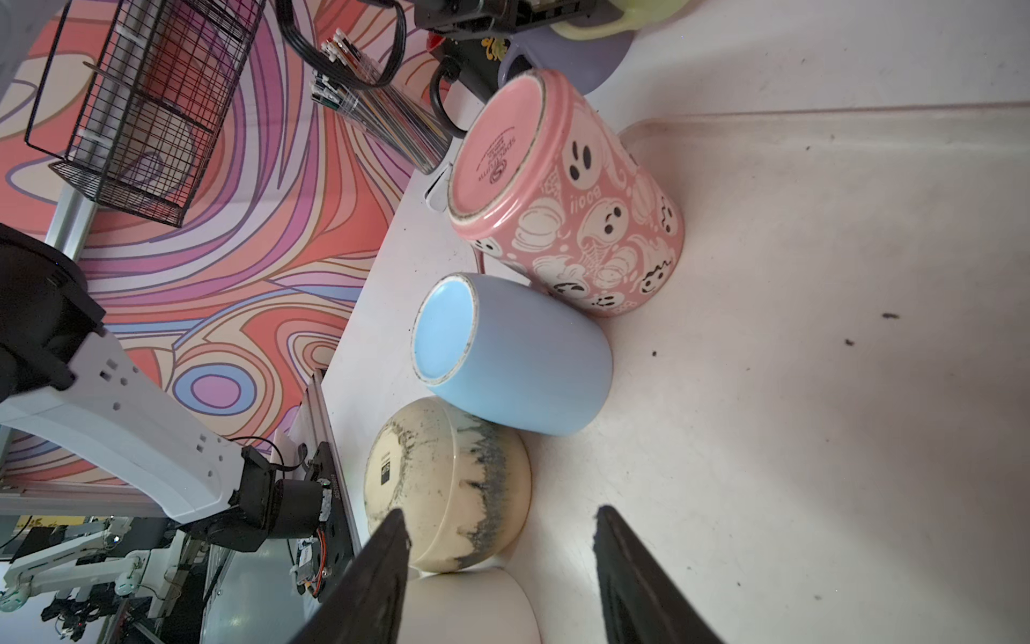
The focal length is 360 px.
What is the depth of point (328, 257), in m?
0.674
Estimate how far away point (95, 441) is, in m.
0.284
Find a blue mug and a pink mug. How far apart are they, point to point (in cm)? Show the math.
Blue mug: at (509, 354), depth ~ 17.7 cm
Pink mug: at (556, 202), depth ~ 15.8 cm
Gap in the image plane ~ 6.7 cm
Depth gap = 17.7 - 15.8 = 1.9 cm
Straight-line distance = sqrt(gap in the image plane**2 + depth gap**2) = sqrt(6.7**2 + 1.9**2) = 7.0 cm
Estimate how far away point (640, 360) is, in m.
0.213
